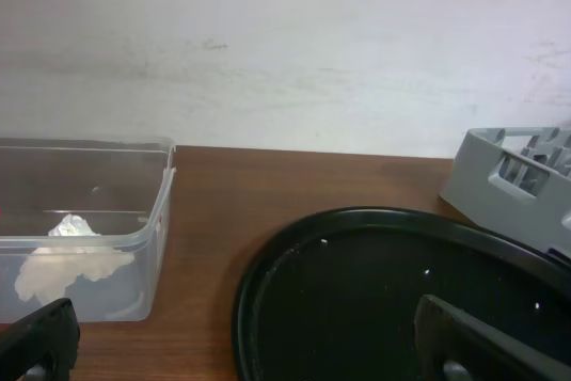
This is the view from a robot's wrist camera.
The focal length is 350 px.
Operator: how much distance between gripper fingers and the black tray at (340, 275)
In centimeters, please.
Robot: 27.4 centimeters.
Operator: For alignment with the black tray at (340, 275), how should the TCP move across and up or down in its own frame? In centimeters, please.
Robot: Right: 9.3 centimeters and down: 15.6 centimeters.
